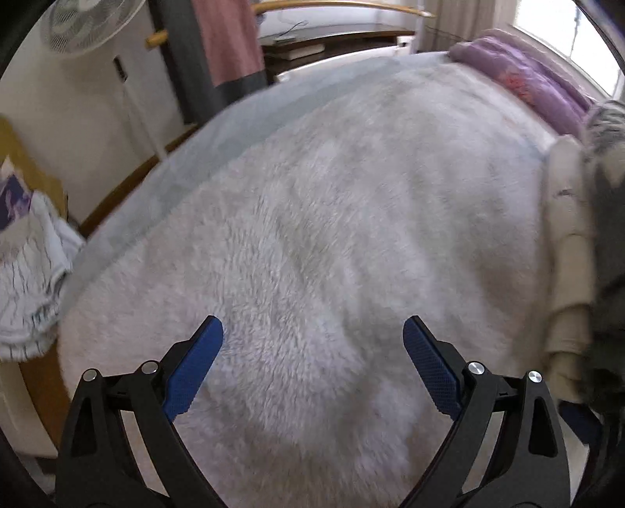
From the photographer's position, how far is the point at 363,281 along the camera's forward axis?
0.465 feet

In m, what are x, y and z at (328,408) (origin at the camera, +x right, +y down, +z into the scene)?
(0.009, 0.087, 0.112)

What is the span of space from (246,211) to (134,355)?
0.133m

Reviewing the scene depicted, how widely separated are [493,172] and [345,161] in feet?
0.492

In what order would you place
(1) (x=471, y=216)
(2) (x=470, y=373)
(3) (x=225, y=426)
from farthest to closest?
(1) (x=471, y=216) → (3) (x=225, y=426) → (2) (x=470, y=373)

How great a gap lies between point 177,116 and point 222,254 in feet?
3.417

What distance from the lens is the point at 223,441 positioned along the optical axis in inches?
3.99

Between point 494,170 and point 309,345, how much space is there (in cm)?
23.0

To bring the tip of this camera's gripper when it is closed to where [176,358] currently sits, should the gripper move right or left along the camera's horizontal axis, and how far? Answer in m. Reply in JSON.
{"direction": "left", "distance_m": 0.052}

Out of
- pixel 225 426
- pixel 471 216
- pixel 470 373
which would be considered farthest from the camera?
pixel 471 216

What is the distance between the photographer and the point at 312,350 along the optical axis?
12.6cm

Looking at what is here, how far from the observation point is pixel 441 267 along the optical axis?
143mm

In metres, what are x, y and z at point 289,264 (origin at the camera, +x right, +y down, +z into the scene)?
(-0.014, 0.008, 0.148)

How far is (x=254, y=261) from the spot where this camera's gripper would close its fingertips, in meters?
0.050

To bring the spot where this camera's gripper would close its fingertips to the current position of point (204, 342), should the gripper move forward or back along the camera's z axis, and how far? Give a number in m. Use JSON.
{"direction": "back", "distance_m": 0.034}

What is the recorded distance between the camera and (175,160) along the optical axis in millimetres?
190

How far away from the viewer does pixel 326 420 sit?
109 mm

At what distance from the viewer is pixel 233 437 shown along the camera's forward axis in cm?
10.3

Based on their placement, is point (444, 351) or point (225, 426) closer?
point (444, 351)

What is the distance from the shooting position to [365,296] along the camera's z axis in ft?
0.454

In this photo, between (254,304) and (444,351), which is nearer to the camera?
(444,351)

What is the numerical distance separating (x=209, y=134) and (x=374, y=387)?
0.824 feet

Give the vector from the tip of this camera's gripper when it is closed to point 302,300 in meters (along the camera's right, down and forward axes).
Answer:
(-0.006, -0.006, 0.008)

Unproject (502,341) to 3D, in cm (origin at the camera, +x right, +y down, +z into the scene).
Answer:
(13.2, 6.2, 11.8)

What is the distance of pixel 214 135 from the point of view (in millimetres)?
201

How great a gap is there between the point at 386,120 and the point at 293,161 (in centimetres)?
10.9

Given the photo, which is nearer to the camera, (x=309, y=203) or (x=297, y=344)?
(x=297, y=344)
